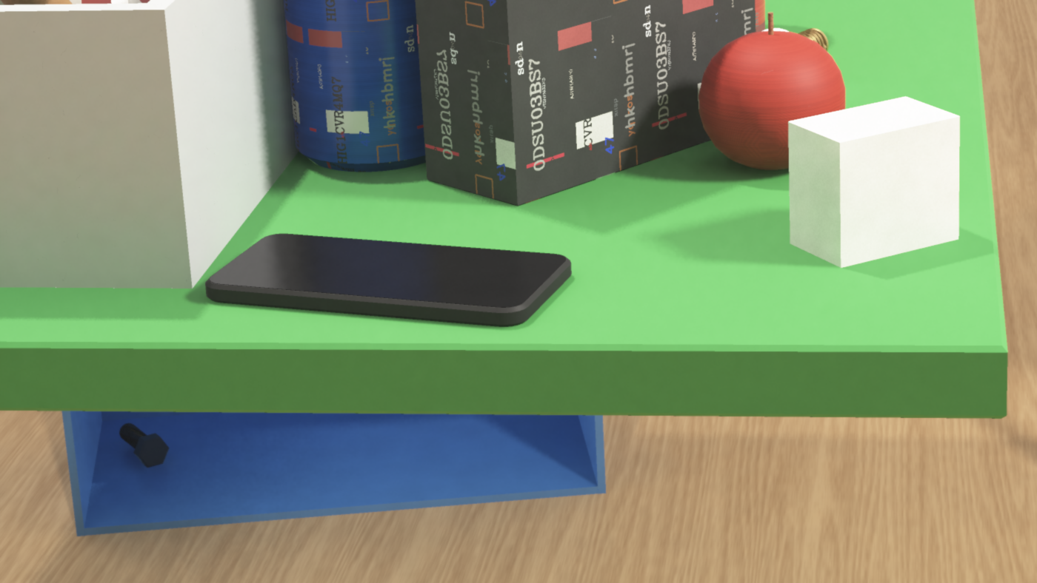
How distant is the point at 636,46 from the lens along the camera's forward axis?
1.201 meters

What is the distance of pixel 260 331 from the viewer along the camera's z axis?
40.92 inches

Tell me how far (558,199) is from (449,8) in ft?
0.324

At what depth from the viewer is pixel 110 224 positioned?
1.087 m

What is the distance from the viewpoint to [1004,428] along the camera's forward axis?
9.044ft

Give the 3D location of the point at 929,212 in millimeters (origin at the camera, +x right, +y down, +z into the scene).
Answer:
(172, -33, 1089)

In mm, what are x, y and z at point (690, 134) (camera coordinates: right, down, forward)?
(82, -75, 1240)

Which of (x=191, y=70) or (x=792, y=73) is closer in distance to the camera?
(x=191, y=70)

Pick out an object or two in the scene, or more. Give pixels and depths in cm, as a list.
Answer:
- phone (391,279): 106.5 cm

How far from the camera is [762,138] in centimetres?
117.4

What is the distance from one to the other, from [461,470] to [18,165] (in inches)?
64.78

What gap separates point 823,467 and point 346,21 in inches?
61.72

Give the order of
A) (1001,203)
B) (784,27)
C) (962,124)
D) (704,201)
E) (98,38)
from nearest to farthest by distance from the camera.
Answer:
(98,38)
(704,201)
(962,124)
(784,27)
(1001,203)

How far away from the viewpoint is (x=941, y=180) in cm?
108.7

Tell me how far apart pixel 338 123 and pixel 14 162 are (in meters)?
0.187

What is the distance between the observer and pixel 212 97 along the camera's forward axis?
1.119 metres

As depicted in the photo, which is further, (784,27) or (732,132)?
(784,27)

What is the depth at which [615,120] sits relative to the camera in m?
1.202
